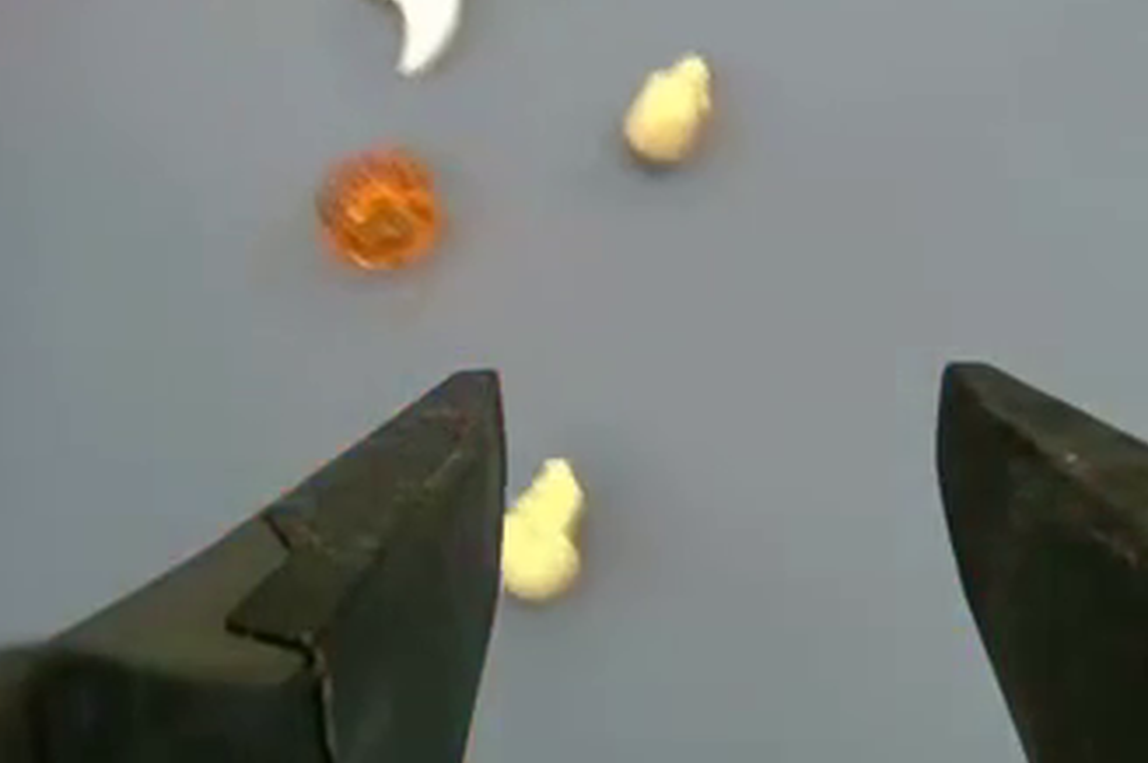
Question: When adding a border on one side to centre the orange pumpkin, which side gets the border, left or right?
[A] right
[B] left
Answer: B

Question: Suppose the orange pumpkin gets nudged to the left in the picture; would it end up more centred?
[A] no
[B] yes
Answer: A

